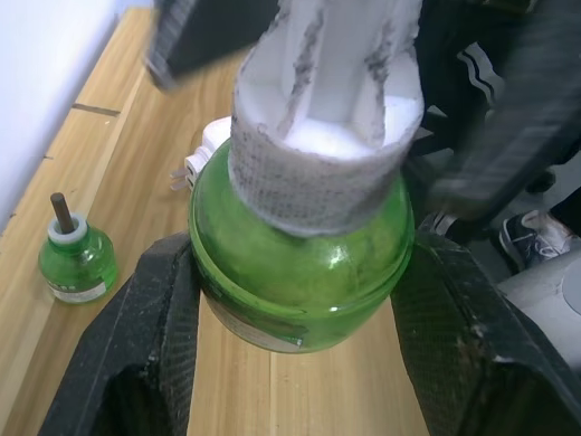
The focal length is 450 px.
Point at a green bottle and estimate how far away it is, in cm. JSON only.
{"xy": [287, 293], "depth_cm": 6.7}
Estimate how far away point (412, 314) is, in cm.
8.0
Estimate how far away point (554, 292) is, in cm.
34.8
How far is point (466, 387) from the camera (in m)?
0.06
